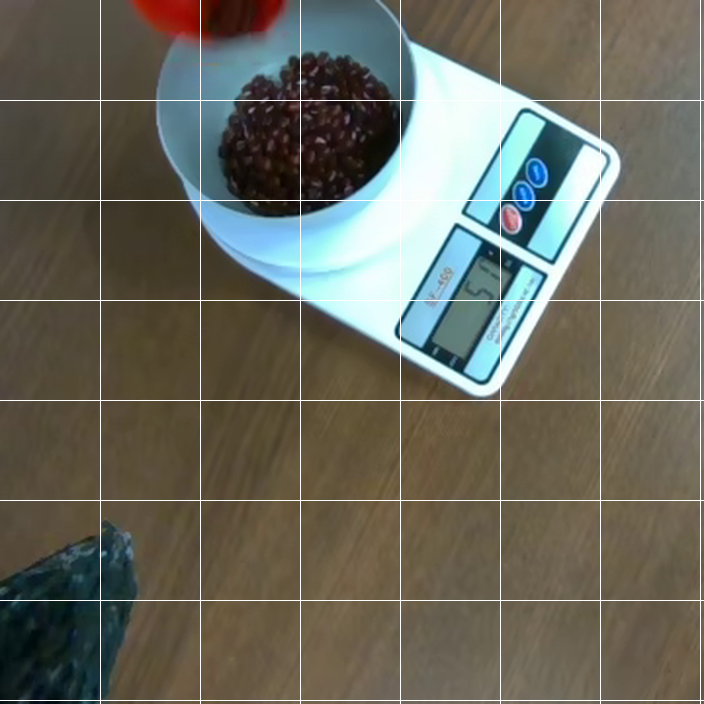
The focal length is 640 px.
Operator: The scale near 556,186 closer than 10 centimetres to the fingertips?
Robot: no
